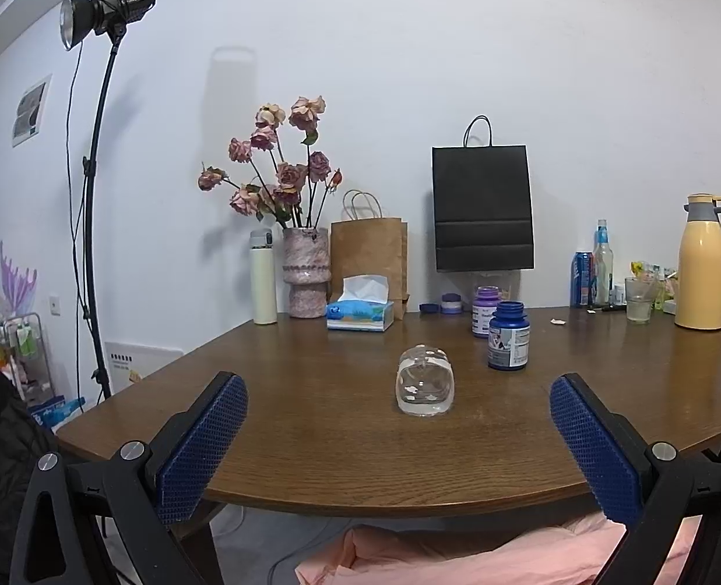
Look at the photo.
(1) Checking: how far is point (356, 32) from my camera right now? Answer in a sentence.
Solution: In camera coordinates, point (356, 32) has a depth of 92.7 cm.
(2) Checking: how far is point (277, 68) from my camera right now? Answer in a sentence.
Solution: In camera coordinates, point (277, 68) has a depth of 97.1 cm.
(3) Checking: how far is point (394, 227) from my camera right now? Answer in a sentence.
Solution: In camera coordinates, point (394, 227) has a depth of 92.9 cm.
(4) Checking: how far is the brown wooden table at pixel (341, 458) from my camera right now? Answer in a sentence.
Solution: In camera coordinates, the brown wooden table at pixel (341, 458) has a depth of 30.4 cm.
